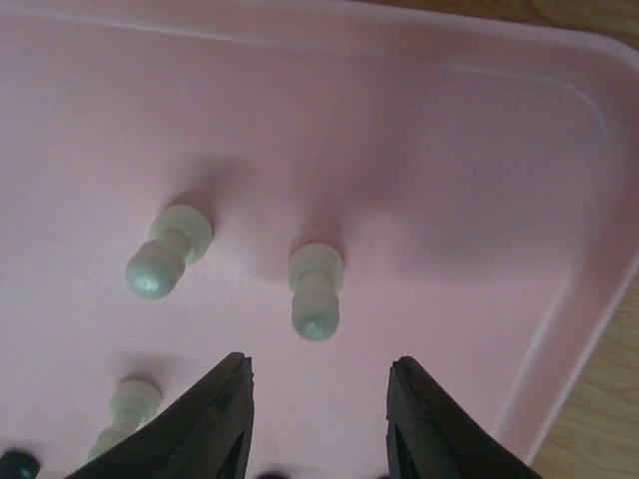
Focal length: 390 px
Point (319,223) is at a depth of 10.7 centimeters.
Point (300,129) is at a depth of 9.6 centimeters.
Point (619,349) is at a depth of 12.8 centimeters.
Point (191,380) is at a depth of 13.3 centimeters.
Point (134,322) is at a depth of 12.3 centimeters.
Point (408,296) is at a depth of 11.7 centimeters.
